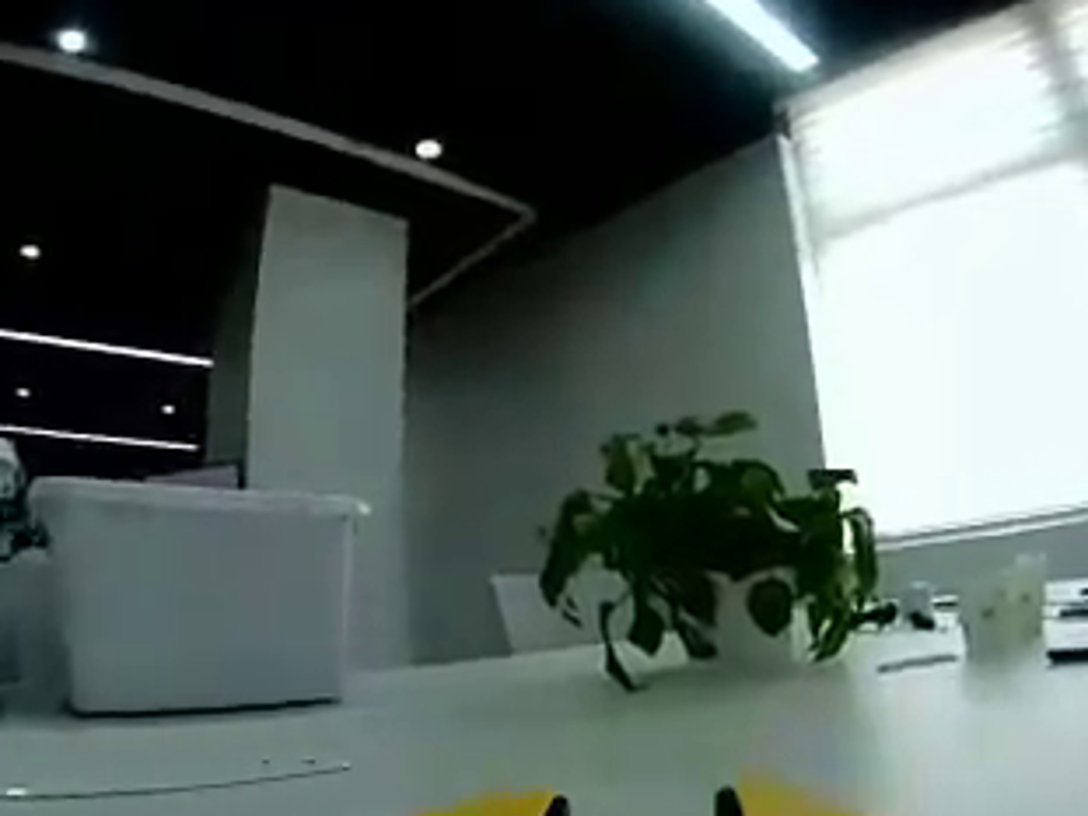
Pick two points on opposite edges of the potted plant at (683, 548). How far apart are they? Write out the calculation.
True size ≈ 40.2 cm
Edge pixels: (545, 571), (869, 519)
Apparent size = √((869 − 545)² + (571 − 519)²) = 328 px
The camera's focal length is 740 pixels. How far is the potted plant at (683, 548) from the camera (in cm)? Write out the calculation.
Depth = focal length × true size / apparent size = 740 × 40.2 / 328 = 90.7 cm
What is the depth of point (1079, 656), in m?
0.58
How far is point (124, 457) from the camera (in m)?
4.79
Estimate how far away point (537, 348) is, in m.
3.61
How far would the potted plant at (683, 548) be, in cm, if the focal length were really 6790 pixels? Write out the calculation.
Depth = focal length × true size / apparent size = 6790 × 40.2 / 328 = 832.2 cm
